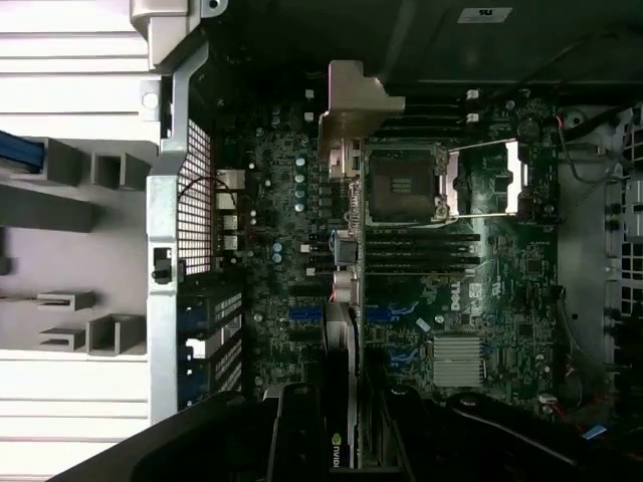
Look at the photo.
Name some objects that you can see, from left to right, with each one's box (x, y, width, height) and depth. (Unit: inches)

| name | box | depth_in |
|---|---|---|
| blue plastic part | [177, 305, 31, 27] | 9.7 |
| blue plastic part | [178, 370, 29, 33] | 9.8 |
| green computer motherboard | [226, 92, 332, 316] | 14.1 |
| blue plastic part | [288, 302, 131, 21] | 14.1 |
| blue plastic part | [389, 347, 30, 21] | 14.1 |
| silver heat sink | [433, 334, 49, 54] | 13.9 |

